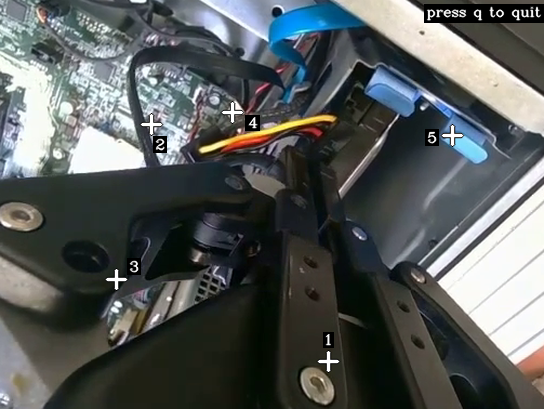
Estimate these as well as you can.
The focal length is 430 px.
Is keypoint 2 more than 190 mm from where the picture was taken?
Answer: Yep.
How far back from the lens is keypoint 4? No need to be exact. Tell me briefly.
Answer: From where the picture was taken, keypoint 4 is about 291 mm away.
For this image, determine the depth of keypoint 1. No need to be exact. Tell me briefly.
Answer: From the viewpoint of this photo, keypoint 1 is 71 mm away.
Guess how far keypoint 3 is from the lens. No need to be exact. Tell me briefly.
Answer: Relative to the camera, keypoint 3 sits at a depth of 71 mm.
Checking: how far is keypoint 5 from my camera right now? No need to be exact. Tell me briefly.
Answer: Measured from the camera, keypoint 5 is 138 mm away.
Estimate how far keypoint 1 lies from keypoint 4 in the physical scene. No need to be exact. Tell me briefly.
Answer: The estimated distance from keypoint 1 to keypoint 4 is 239 mm.
